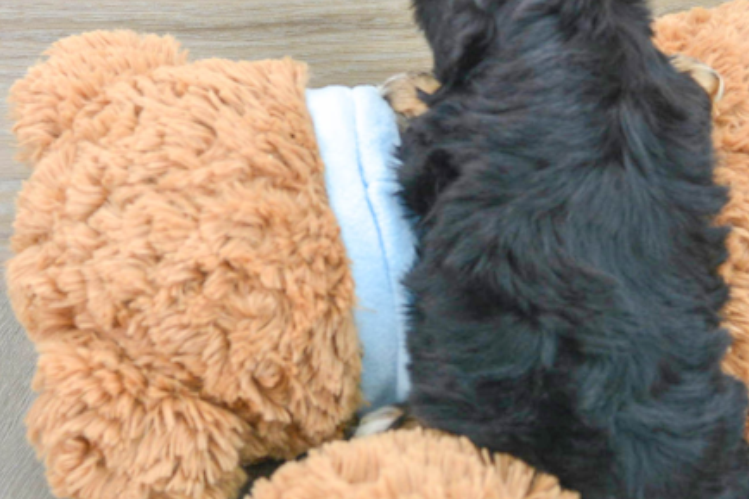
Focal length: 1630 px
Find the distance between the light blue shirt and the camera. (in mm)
Approximately 634 mm
